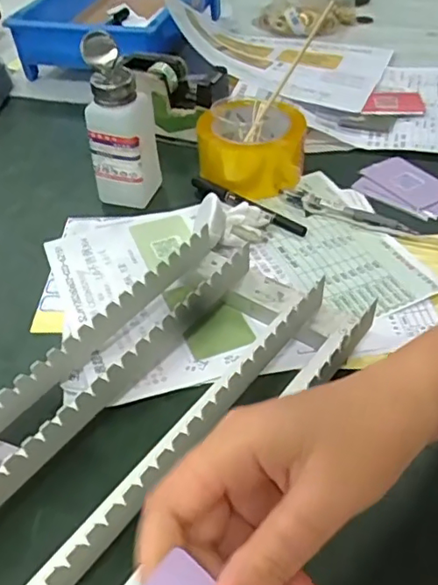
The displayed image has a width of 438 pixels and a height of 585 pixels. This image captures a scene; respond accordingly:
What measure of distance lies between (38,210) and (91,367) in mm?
233

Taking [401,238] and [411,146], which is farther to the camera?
[411,146]

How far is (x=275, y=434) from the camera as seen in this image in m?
0.217

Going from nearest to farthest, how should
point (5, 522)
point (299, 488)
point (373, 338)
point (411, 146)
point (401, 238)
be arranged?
point (299, 488), point (5, 522), point (373, 338), point (401, 238), point (411, 146)

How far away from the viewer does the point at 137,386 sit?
1.339ft

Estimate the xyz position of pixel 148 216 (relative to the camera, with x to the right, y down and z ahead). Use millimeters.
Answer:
(-69, -74, 560)

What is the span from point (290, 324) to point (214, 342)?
0.234 ft

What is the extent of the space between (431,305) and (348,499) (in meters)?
0.286

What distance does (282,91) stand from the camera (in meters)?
0.699

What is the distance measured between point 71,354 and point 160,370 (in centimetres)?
6.6

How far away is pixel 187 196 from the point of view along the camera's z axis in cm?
58.5

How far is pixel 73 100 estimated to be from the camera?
73.5 centimetres

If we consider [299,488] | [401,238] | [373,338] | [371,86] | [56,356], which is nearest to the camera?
[299,488]

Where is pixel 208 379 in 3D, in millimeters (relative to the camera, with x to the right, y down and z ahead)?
(-7, 64, 422)

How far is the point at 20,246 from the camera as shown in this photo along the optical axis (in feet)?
1.792

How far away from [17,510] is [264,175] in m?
0.377

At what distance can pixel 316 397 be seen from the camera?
9.06 inches

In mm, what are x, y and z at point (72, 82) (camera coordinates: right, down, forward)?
(-198, -283, 773)

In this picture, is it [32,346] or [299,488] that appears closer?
[299,488]

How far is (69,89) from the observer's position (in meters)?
0.762

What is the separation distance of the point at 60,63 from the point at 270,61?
0.908 ft

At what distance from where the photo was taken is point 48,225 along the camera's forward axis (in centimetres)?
56.8

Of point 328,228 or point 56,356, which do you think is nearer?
point 56,356
